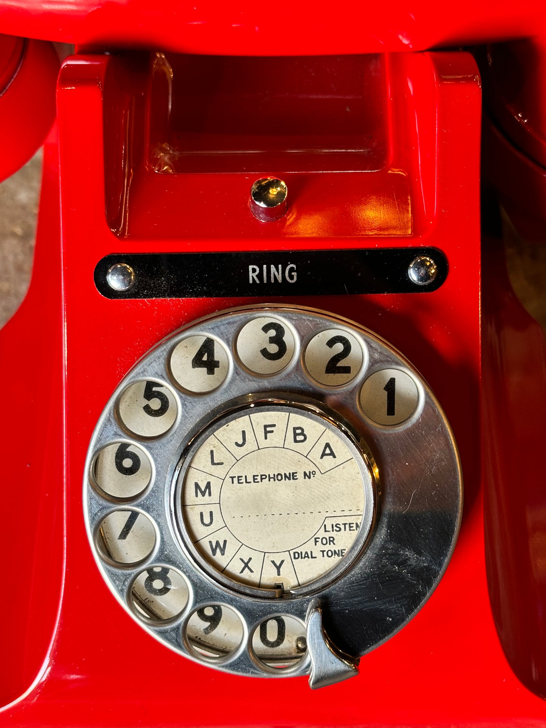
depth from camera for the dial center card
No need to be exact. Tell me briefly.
22 centimetres or so.

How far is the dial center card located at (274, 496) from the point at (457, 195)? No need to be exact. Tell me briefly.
It comes to 7 centimetres.

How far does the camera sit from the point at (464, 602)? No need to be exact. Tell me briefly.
I'd say 23 centimetres.

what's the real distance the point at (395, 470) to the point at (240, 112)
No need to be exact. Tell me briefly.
Looks like 9 centimetres.

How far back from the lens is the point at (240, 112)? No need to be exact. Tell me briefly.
Approximately 25 centimetres.

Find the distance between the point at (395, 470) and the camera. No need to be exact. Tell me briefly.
Depth: 23 centimetres.

